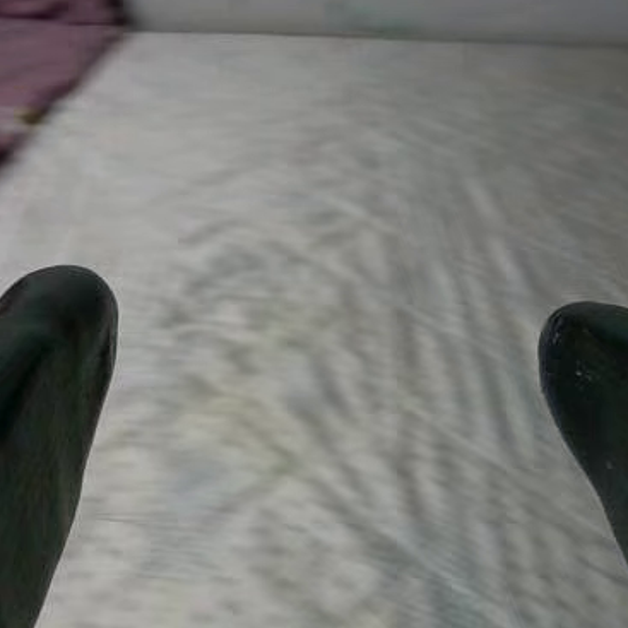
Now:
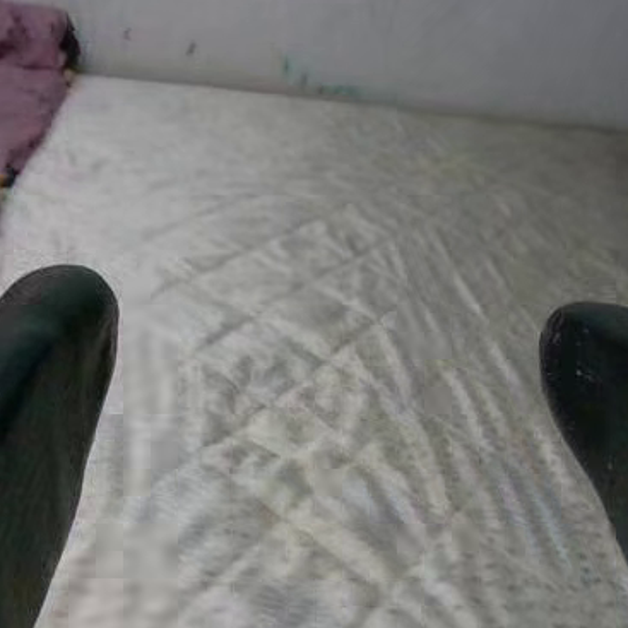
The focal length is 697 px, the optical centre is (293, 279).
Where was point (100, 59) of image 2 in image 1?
[148, 14]
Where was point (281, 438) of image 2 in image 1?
[236, 324]
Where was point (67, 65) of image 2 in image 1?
[115, 22]
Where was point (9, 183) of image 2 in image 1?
[34, 120]
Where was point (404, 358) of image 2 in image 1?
[391, 256]
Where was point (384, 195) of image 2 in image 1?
[414, 117]
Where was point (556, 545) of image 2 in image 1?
[516, 427]
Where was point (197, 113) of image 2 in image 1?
[237, 57]
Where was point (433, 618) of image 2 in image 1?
[350, 486]
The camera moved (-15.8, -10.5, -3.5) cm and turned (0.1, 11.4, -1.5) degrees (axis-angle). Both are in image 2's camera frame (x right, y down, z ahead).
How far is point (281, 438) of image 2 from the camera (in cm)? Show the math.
In image 1: (236, 324)
Lens distortion: small
With the camera's turn undone = (236, 324) rotated by (-0.1, -11.4, 1.5) degrees = (91, 324)
Shift in x = 91 - 281 = -190 px
Pixels from centre = 91 - 293 = -202 px
Depth = (focal length * move right - pixels from centre * move ahead) / shift = (697 * (-15.8) - (-202) * (-3.5)) / (-190) = (-11012.6 - 707) / (-190) = -11719.6 / (-190) = 61.7 cm
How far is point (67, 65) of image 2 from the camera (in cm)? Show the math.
In image 1: (115, 22)
Lens distortion: small
With the camera's turn undone = (115, 22) rotated by (-0.1, -11.4, 1.5) degrees = (-35, -2)
Shift in x = -35 - 67 = -102 px
Pixels from centre = -35 - 293 = -328 px
Depth = (focal length * move right - pixels from centre * move ahead) / shift = (697 * (-15.8) - (-328) * (-3.5)) / (-102) = (-11012.6 - 1148) / (-102) = -12160.6 / (-102) = 119.2 cm
